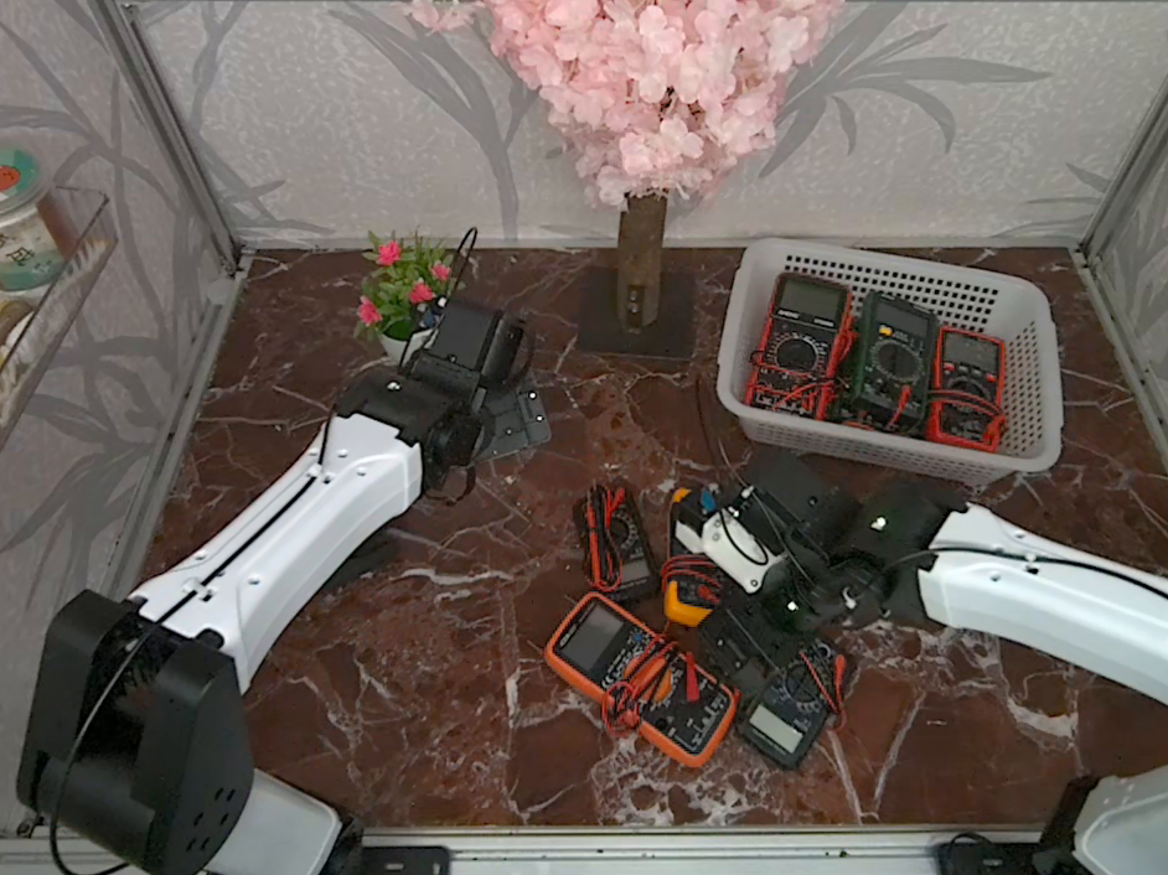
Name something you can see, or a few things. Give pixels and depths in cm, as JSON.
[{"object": "large green multimeter", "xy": [894, 341], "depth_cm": 104.0}, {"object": "small black clamp multimeter", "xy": [616, 553], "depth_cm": 90.6}, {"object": "red ANENG DT9205A multimeter", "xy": [801, 362], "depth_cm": 100.3}]
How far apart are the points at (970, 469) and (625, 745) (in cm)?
44.5
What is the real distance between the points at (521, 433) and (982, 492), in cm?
53.0
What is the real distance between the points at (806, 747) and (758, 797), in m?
0.061
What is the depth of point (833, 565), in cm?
60.0
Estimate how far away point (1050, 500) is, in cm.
99.0
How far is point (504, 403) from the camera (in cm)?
79.1
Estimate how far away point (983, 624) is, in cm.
54.3
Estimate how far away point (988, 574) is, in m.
0.532
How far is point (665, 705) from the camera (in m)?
0.813
